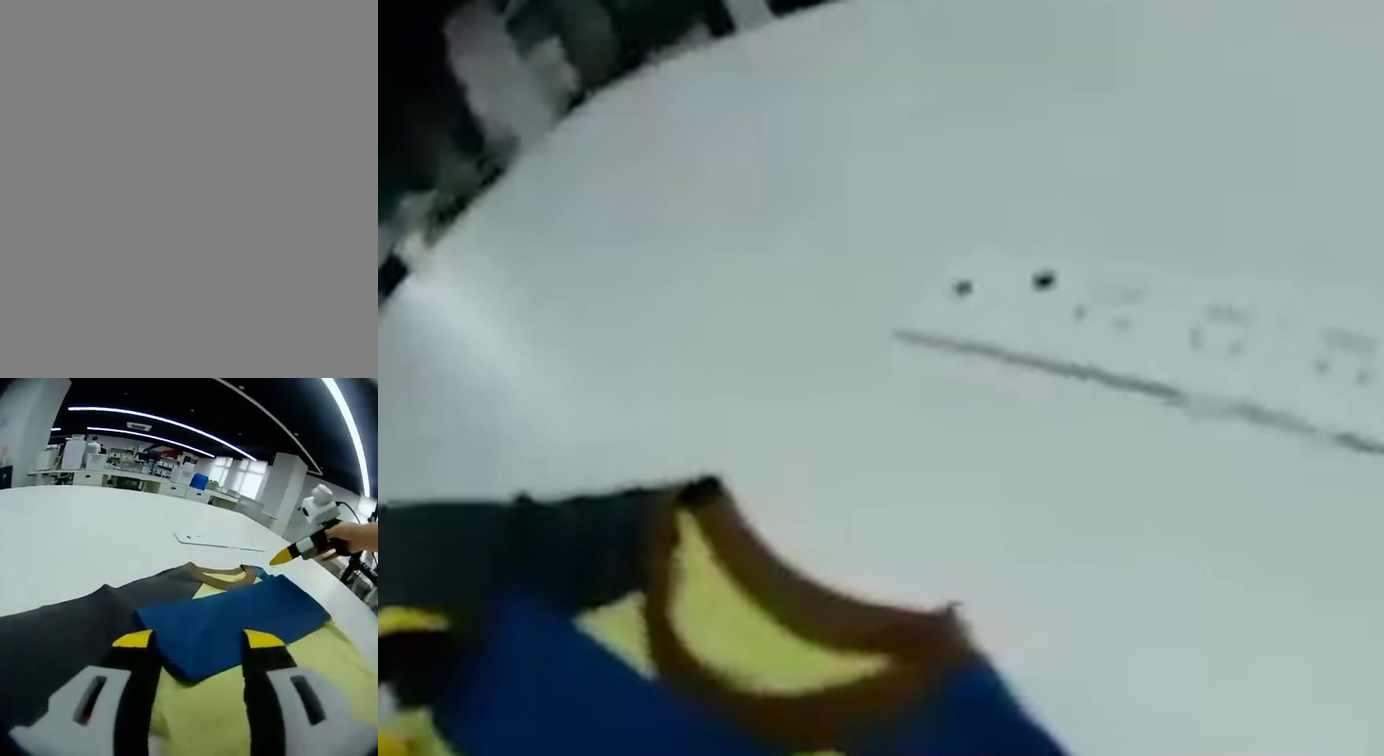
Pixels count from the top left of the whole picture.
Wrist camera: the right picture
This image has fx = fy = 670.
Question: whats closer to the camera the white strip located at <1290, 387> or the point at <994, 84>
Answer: The white strip located at <1290, 387>.

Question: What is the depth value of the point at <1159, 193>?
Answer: 27.7 cm.

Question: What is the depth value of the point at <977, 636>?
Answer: 17.2 cm.

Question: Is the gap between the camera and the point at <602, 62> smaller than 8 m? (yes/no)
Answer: Yes.

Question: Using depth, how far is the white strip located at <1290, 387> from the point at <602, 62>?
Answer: 589.1 cm.

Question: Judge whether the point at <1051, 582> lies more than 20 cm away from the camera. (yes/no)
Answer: No.

